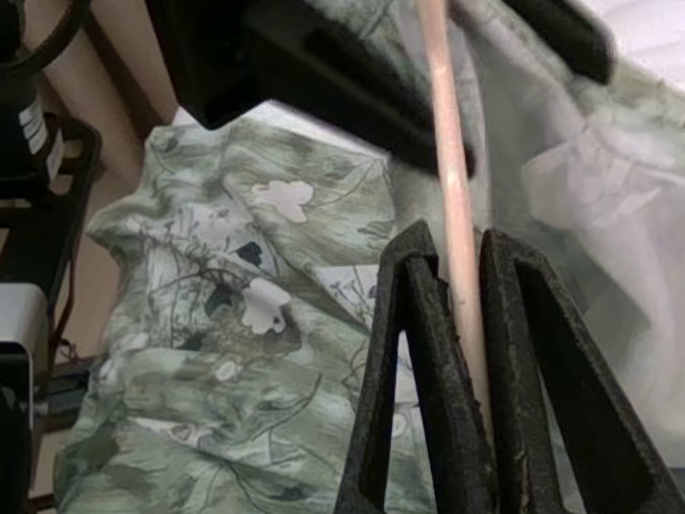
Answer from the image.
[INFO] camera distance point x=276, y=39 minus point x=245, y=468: -18.1 cm
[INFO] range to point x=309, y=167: 58.0 cm
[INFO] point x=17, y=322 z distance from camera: 58.2 cm
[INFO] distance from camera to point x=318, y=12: 23.3 cm
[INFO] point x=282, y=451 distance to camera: 41.3 cm
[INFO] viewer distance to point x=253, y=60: 24.1 cm
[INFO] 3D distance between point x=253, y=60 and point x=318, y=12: 2.3 cm
